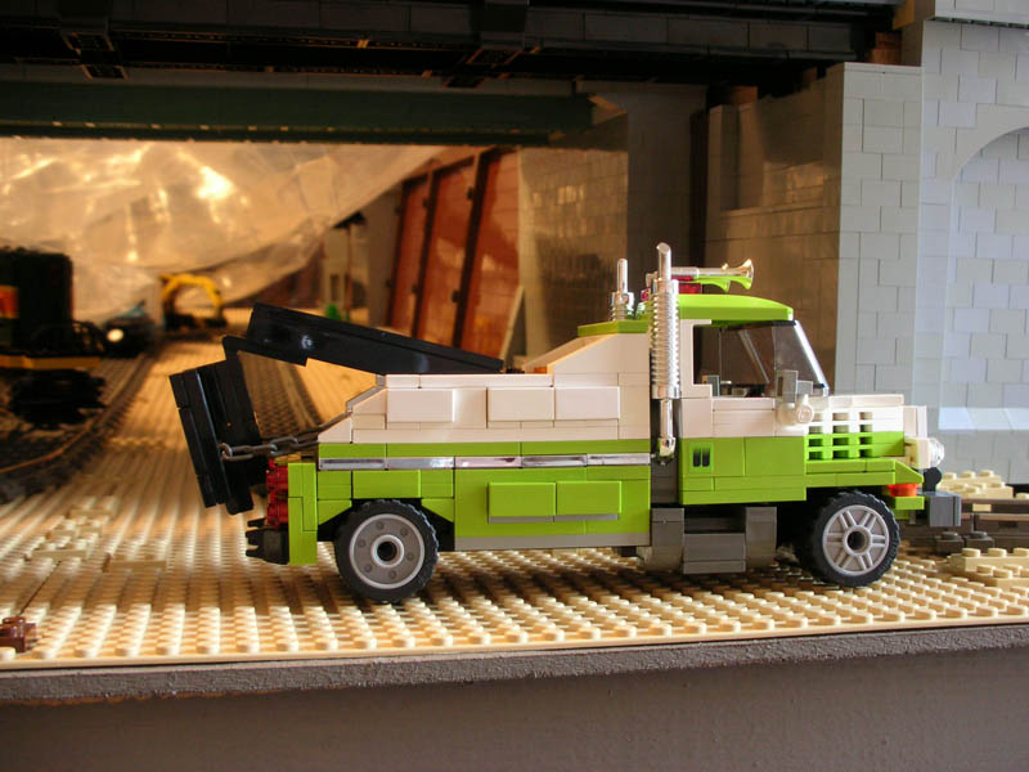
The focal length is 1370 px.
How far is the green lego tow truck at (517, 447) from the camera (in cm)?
35.3
